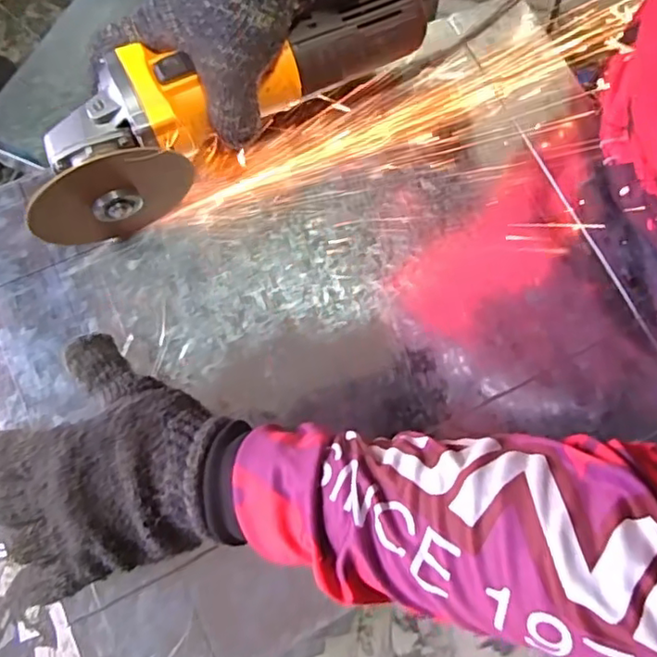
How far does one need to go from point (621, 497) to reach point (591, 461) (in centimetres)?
1.9

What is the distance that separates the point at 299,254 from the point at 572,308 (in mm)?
204

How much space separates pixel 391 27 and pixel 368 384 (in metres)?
0.241

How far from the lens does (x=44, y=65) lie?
2.337 feet

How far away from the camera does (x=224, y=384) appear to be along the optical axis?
1.330ft

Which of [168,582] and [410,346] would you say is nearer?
[168,582]

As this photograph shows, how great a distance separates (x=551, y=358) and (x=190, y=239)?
10.60 inches

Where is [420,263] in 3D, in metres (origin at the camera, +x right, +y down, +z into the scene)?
(0.066, -0.048, 0.438)

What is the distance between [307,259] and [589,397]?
220mm

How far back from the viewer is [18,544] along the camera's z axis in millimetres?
346

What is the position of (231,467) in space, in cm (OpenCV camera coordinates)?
(-5.2, 7.3, 32.9)

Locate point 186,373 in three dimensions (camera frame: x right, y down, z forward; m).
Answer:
(-0.095, 0.029, 0.405)

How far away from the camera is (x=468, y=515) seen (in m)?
0.261

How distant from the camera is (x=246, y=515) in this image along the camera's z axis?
0.315m

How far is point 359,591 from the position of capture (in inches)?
11.89

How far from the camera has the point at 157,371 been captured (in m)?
0.404

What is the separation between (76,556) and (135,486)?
0.053 meters

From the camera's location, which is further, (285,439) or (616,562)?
(285,439)

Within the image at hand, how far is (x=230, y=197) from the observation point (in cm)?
43.6

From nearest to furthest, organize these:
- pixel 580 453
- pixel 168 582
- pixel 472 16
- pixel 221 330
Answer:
1. pixel 580 453
2. pixel 168 582
3. pixel 221 330
4. pixel 472 16

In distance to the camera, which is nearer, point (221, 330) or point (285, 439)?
point (285, 439)

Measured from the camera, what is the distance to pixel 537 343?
43.3cm

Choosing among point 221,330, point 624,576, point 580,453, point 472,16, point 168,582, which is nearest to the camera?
point 624,576
